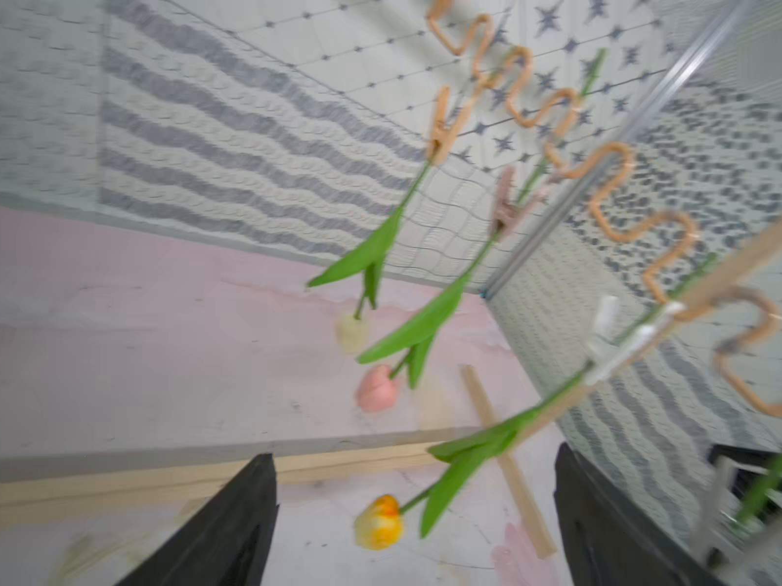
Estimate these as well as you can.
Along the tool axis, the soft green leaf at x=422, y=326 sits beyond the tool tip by 4.4 inches.
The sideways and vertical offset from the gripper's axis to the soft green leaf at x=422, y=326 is 0.1 inches to the right and 1.1 inches down.
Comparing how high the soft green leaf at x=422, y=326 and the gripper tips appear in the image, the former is higher.
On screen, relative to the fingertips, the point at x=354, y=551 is lower.
